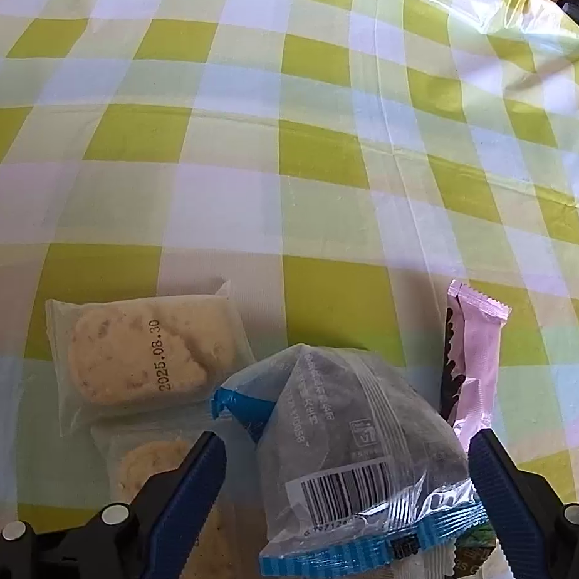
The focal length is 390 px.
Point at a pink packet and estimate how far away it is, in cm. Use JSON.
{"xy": [477, 321], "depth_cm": 17.5}
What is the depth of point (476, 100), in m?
0.307
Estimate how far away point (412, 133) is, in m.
0.266
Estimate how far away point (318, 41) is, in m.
0.253
